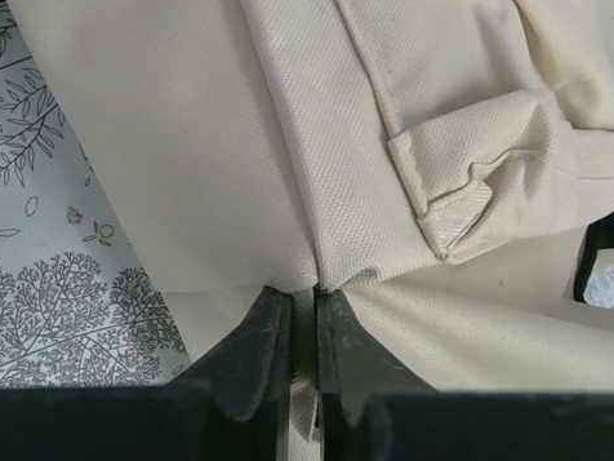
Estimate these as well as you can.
[request] Depth estimate for pixel x=507, y=141, please.
[reply] About 0.161 m
[request] Pixel x=297, y=200 closer than 0.081 m to the lens? Yes or no?
[reply] No
[request] Compute the norm of the vector from pixel x=401, y=267 to pixel x=324, y=98.
[reply] About 0.047 m
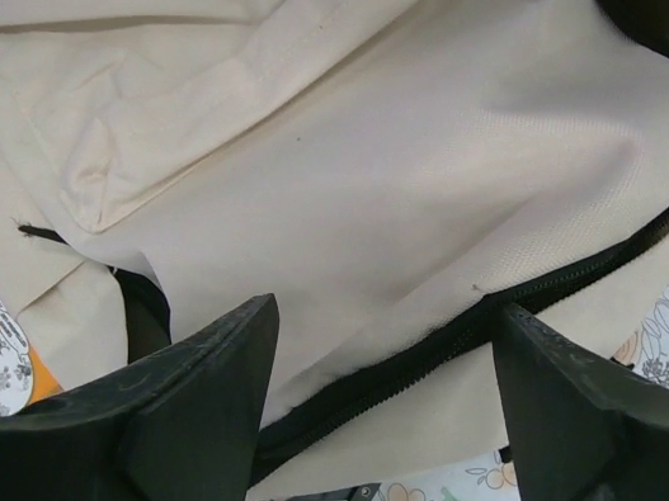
[request] Depth estimate for pixel x=52, y=178, please.
[reply] About 0.279 m
[request] Pixel x=550, y=354 closer than 0.061 m to the lens? Yes or no?
[reply] No
[request] Compute the norm of the vector from pixel x=52, y=178 to pixel x=550, y=354.
[reply] About 0.260 m
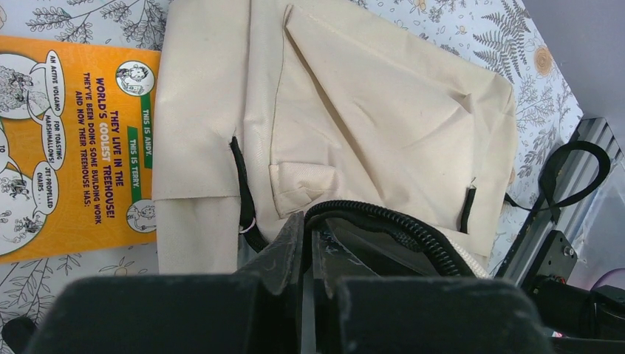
[request] Depth estimate for pixel x=215, y=76, please.
[reply] About 0.228 m
[request] Pixel x=387, y=90 closer than 0.39 m to the lens? Yes or no?
[reply] Yes
[request] Compute the norm of the vector from pixel x=210, y=23 to pixel x=215, y=76.
[reply] About 0.039 m
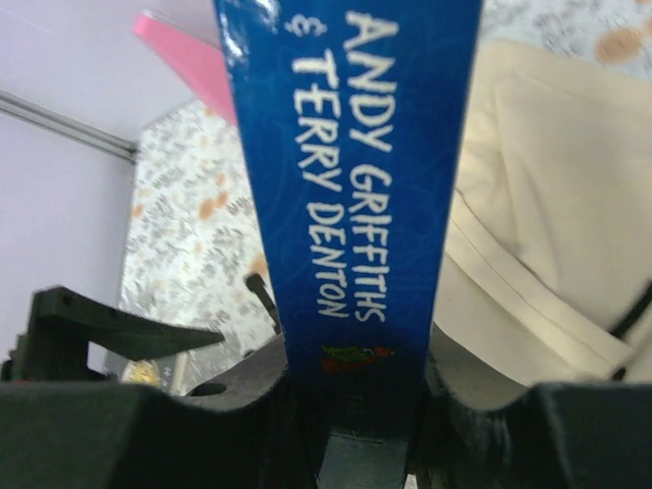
[request] Depth estimate for pixel x=529, y=332, please.
[reply] About 0.344 m
[request] Pixel x=152, y=220 closer than 1 m to the lens? Yes or no?
[reply] Yes
[request] Compute the norm of the vector from pixel x=651, y=21 to pixel x=152, y=220.
[reply] About 0.804 m
